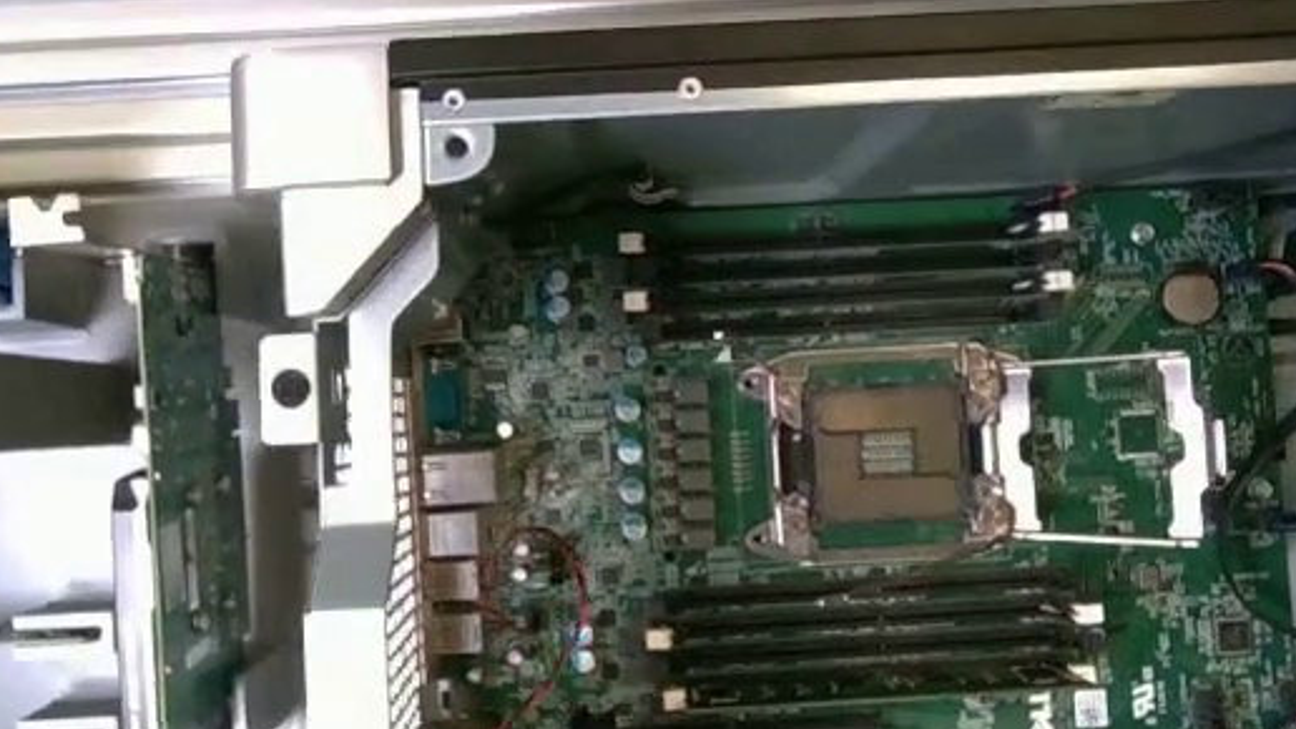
What gripper opening do I need for the processor chip seen at column 885, row 441? Measure in inches. Tell me briefly.
2 in wide.

Estimate depth: the processor chip seen at column 885, row 441. Measure in inches. Tell me briefly.
Close to 14 in.

